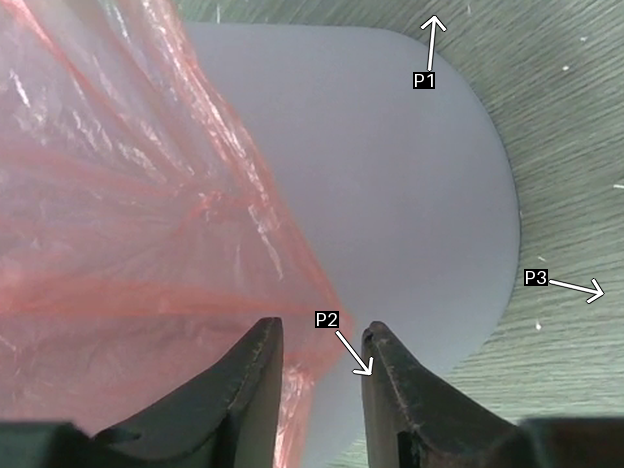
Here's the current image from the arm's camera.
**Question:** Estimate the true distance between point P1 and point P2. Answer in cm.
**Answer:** approx. 18.5 centimeters

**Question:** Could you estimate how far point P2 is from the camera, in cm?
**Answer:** approx. 12.6 centimeters

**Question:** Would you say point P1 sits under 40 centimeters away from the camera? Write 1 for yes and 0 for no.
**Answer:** 1

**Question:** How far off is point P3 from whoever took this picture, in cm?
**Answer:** approx. 22.1 centimeters

